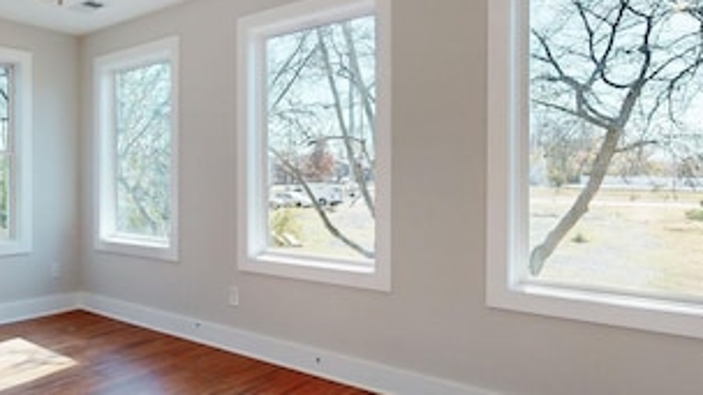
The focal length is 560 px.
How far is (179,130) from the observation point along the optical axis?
163 inches

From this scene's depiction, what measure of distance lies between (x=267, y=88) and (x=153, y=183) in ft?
4.57

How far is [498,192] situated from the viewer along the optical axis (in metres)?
3.04

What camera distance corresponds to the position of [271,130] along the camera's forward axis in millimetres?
3870

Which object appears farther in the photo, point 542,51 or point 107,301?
point 107,301

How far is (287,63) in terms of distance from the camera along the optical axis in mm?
3802

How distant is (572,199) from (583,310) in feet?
1.69

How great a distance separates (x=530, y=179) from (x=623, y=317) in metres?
0.72

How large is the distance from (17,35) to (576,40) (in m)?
4.04

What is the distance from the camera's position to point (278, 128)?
12.6ft

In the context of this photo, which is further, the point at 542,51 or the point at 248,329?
the point at 248,329

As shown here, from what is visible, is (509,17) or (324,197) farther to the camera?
(324,197)

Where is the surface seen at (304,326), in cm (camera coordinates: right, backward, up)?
(-34, -364, -82)

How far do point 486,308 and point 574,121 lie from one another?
990 mm

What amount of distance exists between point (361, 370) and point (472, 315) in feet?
2.44

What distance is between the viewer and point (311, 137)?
12.2 ft

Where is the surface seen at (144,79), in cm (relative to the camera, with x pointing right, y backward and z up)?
(-179, -453, 102)

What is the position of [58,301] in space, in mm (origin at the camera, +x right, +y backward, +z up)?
(-2649, -4618, -957)

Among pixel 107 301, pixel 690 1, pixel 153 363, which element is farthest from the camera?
pixel 107 301

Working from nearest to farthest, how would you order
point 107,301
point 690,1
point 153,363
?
point 690,1 < point 153,363 < point 107,301

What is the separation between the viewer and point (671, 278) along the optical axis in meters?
2.87

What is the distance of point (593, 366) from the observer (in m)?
2.89

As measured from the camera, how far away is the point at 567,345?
2.94 meters
